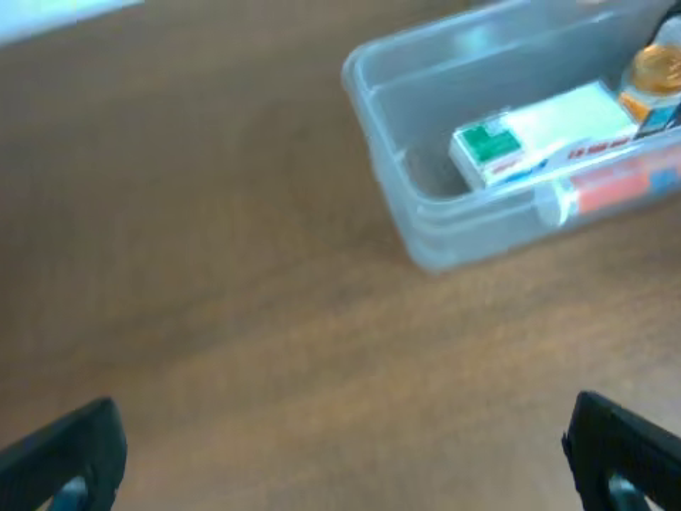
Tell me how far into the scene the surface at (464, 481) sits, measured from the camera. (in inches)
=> Depth: 10.3 inches.
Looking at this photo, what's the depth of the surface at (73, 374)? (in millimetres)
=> Roughly 322 millimetres from the viewpoint.
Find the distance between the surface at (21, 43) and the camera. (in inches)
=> Estimated at 19.8 inches.
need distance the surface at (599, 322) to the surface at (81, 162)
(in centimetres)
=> roughly 43.3 centimetres
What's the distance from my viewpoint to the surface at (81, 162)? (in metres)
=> Estimated at 0.411 metres.
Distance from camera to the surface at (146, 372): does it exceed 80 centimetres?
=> no
